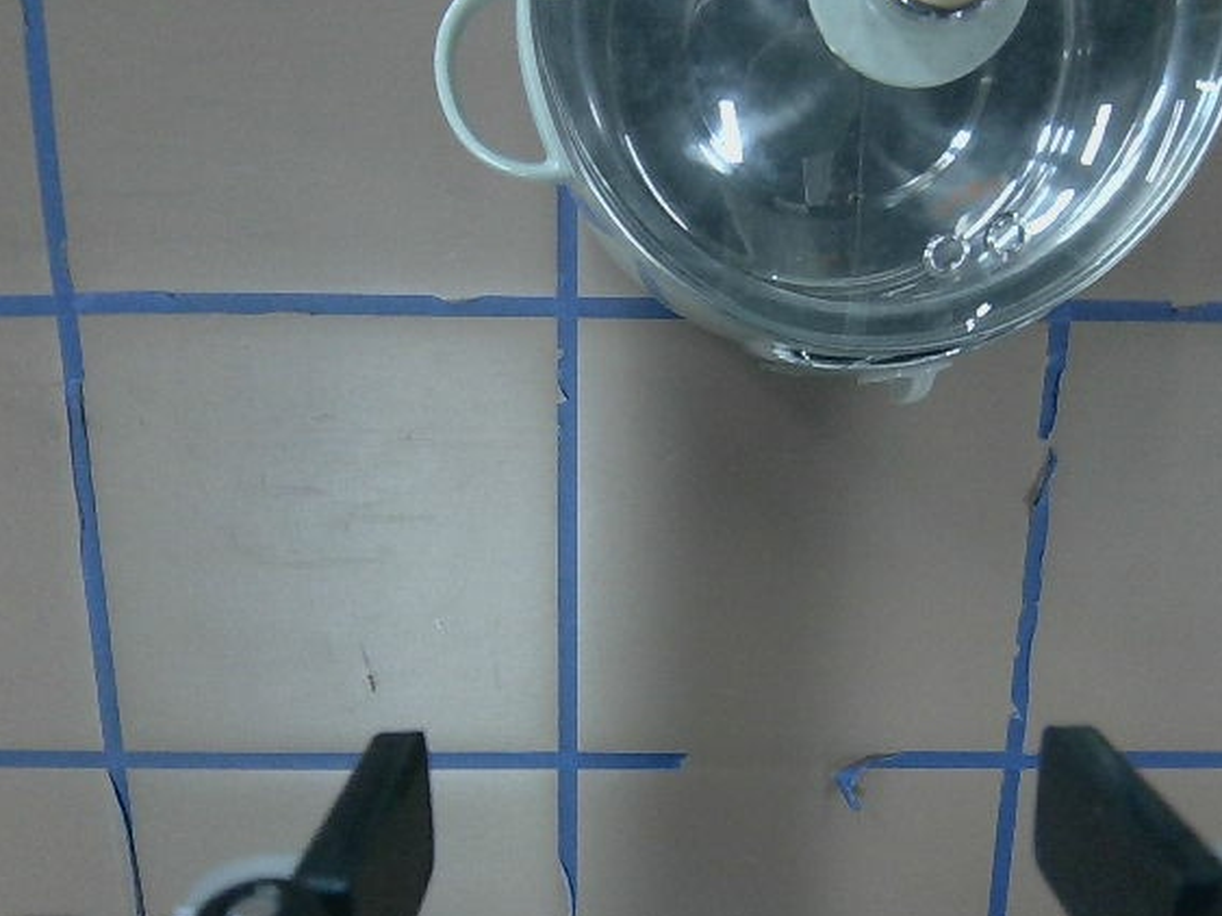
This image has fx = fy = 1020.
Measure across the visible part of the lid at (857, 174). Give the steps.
Actual size ≈ 21.2 cm
Edges: (578, 174), (1190, 174)
Size in the image = 1190 - 578 = 612 px
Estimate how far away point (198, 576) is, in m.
0.509
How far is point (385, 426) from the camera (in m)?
0.494
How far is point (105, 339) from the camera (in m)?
0.481
